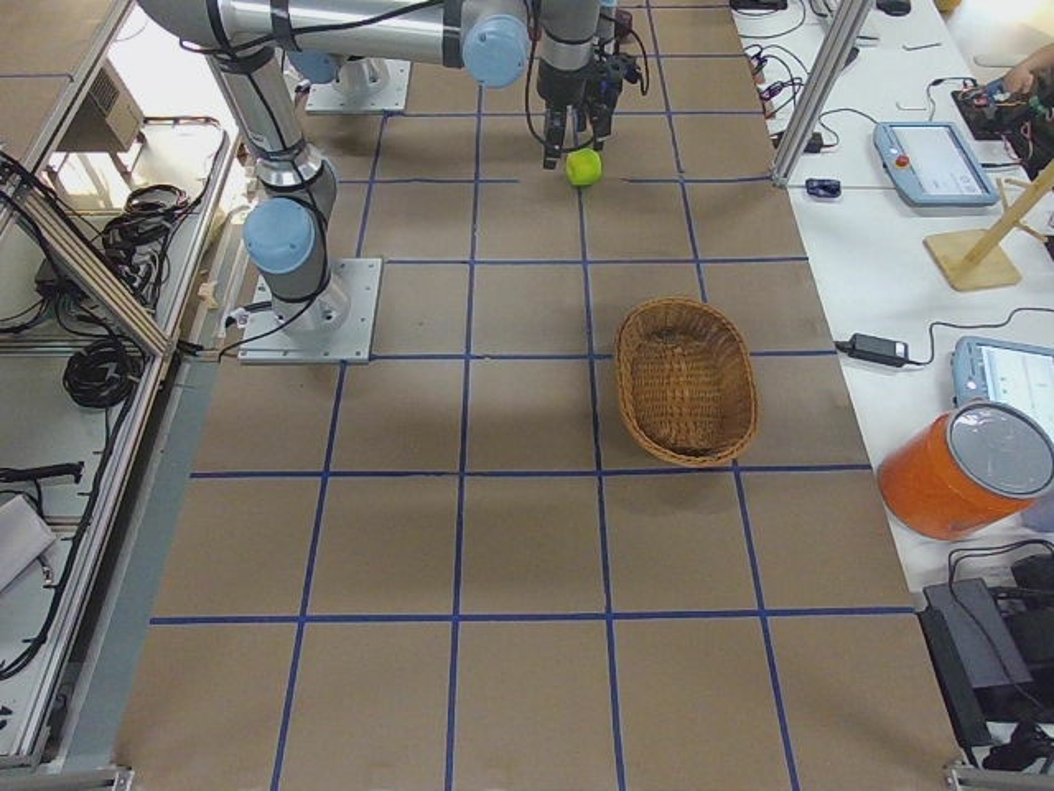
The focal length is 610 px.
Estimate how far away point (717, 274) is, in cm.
127.9
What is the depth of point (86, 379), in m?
1.905
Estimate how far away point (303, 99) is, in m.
1.560
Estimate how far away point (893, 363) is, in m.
1.253
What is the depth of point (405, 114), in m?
1.544
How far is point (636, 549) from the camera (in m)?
0.999
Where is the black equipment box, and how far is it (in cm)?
(992, 646), 90.2 cm
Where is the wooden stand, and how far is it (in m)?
(977, 257), 1.362 m
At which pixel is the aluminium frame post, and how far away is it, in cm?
(835, 53), 113.3 cm
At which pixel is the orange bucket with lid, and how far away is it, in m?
(969, 468), 0.919 m
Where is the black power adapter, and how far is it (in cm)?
(858, 345), 126.1 cm
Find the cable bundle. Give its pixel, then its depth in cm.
(102, 373), 198.8 cm
